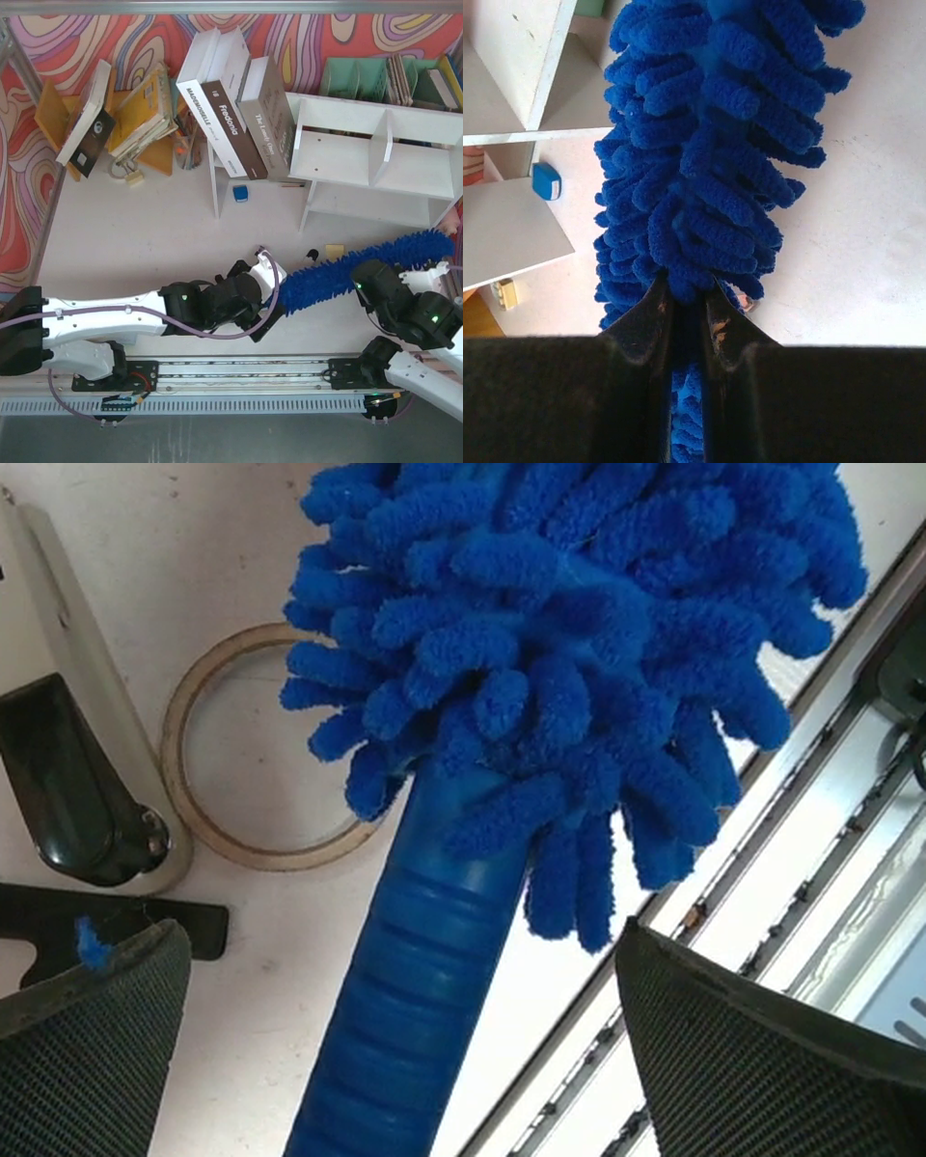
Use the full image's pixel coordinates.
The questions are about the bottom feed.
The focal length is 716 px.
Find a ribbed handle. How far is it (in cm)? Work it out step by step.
Pixel: (400, 1018)
Edges: (332, 1019), (460, 1064)
Span in the image = √((460 - 332)² + (1064 - 1019)²) = 136 px
Physical span ≈ 2.2 cm
Depth = focal length · physical span / span in the image = 716 · 2.2 / 136 = 11.6 cm
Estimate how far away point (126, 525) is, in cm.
27.2
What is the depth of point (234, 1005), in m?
0.28
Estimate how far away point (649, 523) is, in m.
0.10
